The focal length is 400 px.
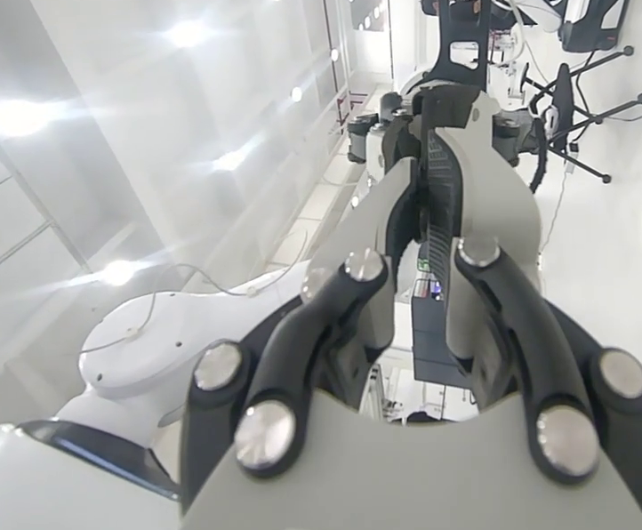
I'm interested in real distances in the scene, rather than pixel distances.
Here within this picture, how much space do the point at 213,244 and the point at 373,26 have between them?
387.5 centimetres

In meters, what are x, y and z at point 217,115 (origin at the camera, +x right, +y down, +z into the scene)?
(-1.088, -1.610, 4.334)

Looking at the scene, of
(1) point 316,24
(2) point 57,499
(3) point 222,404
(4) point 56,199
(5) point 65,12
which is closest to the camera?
(3) point 222,404

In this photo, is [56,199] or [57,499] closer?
[57,499]

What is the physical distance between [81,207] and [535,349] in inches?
162.19

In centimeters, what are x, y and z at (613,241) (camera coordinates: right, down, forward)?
(176.6, -10.0, 212.7)

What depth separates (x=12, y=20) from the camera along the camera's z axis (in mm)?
2866

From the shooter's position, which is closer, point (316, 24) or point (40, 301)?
point (40, 301)

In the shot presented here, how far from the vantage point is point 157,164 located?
3955mm

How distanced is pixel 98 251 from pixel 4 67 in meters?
1.530

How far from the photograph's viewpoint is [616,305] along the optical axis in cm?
204.7

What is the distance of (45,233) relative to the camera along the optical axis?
355.1 centimetres

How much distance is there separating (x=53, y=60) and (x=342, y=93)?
384.5 centimetres

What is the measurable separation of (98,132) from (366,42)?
3937mm

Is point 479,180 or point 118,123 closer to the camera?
point 479,180

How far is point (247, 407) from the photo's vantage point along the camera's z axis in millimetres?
75

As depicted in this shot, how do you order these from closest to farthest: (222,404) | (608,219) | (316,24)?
(222,404) → (608,219) → (316,24)

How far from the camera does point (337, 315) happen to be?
8.4 centimetres

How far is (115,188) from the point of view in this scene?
383.9cm

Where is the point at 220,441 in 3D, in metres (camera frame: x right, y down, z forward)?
(-0.014, 0.025, 0.076)

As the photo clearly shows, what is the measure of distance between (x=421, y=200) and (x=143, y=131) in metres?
4.128

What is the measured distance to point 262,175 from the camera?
5177 mm

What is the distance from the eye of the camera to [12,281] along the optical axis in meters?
3.490
